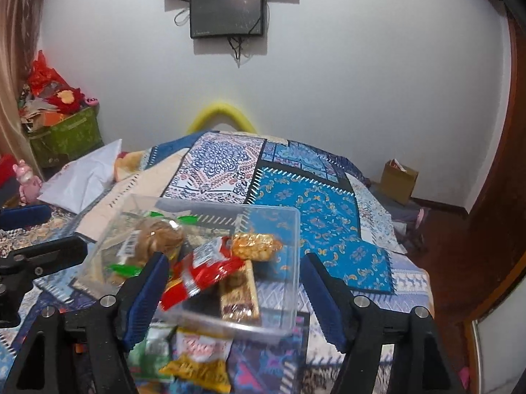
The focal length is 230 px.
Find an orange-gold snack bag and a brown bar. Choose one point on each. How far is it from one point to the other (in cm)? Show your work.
Orange-gold snack bag: pixel (256, 247), depth ≈ 24.8 cm
Brown bar: pixel (239, 294), depth ≈ 21.7 cm
Offset in the image plane ≈ 4.8 cm
Depth offset = 24.8 - 21.7 = 3.1 cm
Total distance = √(offset in the image plane² + depth offset²) = √(4.8² + 3.1²) = 5.7 cm
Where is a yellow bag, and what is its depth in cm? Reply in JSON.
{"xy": [200, 363], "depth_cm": 17.6}
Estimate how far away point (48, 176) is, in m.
1.250
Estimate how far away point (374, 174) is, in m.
1.276
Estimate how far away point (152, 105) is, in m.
1.323
